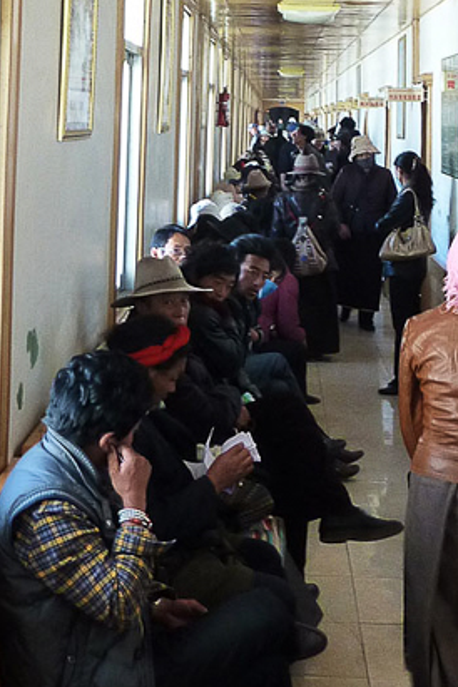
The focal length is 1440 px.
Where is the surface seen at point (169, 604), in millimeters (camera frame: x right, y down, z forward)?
(-145, 637, 3516)

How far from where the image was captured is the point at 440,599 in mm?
3781

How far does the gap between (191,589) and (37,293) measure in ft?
3.72

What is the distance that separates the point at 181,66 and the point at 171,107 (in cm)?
114

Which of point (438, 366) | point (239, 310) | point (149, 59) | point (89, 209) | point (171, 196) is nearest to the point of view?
point (438, 366)

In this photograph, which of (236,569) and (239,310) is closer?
(236,569)

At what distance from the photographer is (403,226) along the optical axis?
32.0 ft

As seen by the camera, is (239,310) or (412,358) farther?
(239,310)

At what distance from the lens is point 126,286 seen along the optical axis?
24.6 feet

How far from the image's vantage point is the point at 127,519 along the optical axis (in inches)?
121

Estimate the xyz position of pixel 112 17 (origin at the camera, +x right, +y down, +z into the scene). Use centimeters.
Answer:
(-48, -134, 596)

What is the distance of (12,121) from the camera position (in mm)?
3716

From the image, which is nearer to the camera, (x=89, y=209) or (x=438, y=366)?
(x=438, y=366)

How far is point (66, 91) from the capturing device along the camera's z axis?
4590 mm

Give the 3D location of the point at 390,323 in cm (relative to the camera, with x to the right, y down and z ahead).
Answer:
(152, -19, 1356)

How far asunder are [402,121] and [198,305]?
9.73 meters

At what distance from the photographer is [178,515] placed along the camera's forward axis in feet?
12.5

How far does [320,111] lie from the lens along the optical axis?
32657 millimetres

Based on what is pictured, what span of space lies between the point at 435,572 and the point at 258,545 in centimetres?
80

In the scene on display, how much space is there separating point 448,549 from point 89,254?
2273 millimetres

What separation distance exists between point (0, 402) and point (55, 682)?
0.84 meters

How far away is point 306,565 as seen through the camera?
20.0 feet

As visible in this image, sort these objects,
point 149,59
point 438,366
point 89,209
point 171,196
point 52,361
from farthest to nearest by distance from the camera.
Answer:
point 171,196, point 149,59, point 89,209, point 52,361, point 438,366
